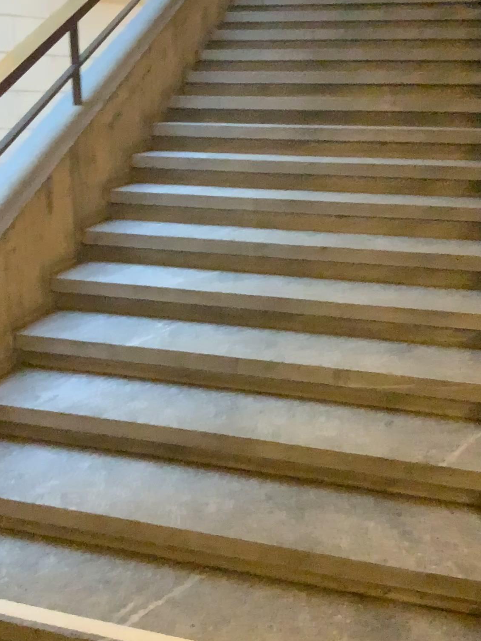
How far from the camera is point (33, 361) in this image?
9.08 feet

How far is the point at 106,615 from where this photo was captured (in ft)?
6.09

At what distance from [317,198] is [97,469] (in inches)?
70.5

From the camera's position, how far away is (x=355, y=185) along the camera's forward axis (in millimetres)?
3464

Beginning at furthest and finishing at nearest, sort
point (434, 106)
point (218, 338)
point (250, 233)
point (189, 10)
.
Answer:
point (189, 10)
point (434, 106)
point (250, 233)
point (218, 338)

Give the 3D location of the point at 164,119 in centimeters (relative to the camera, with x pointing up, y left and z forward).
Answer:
(121, 46, 406)

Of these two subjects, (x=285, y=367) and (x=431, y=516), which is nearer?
(x=431, y=516)

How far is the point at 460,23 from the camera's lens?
15.0ft

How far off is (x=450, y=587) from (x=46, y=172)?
2.22m

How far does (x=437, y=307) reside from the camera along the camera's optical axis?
273cm

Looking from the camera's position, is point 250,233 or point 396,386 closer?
point 396,386

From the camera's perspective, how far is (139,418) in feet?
7.81

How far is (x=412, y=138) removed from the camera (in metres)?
3.79

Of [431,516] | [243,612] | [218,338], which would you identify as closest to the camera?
[243,612]

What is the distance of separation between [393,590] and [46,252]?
1939 mm

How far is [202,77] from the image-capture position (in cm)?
443

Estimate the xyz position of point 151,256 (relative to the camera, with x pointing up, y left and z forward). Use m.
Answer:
(0.30, 0.41, 3.14)

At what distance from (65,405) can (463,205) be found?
6.71 ft

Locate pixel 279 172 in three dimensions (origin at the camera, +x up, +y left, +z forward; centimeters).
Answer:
(77, -20, 356)

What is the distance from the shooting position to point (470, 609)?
190 cm

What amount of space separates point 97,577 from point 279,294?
1.36 m

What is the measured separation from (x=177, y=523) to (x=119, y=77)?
2498mm

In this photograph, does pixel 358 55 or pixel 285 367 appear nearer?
pixel 285 367
